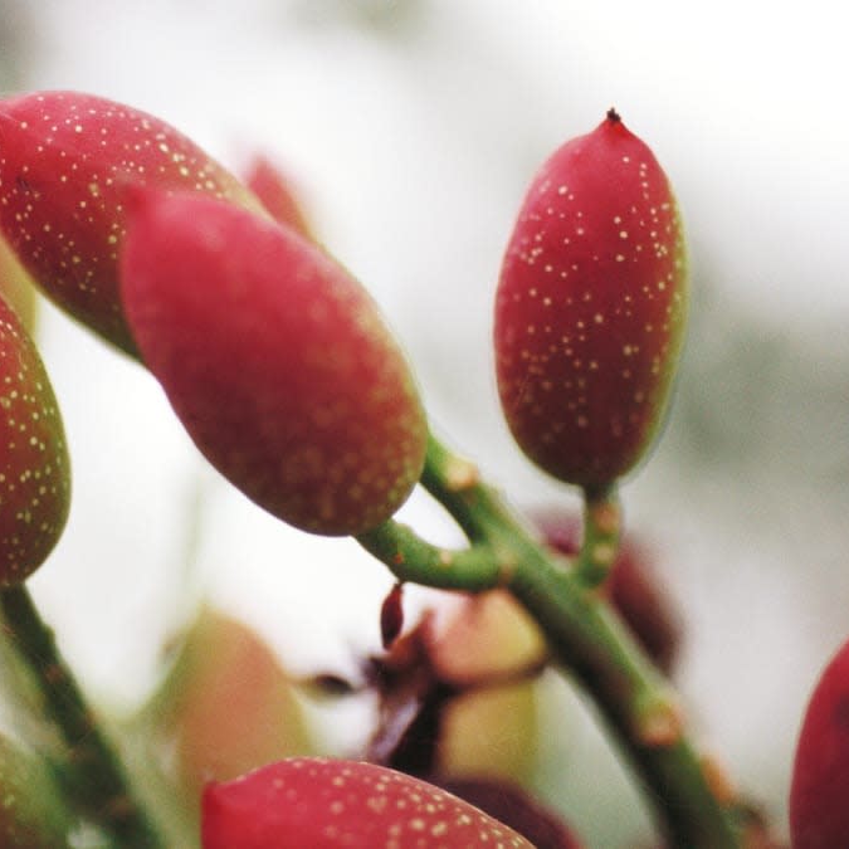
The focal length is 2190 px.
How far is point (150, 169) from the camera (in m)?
0.119
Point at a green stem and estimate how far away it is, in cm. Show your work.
Pixel: (577, 647)
Edge pixels: (425, 464), (736, 848)
Apparent span = √((736 − 425)² + (848 − 464)²) = 494 px
Physical span ≈ 2.9 cm
Distance from the camera = focal length × physical span ÷ apparent span = 2190 × 2.9 ÷ 494 = 12.9 cm
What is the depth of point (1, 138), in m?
0.118
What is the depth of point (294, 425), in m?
0.107
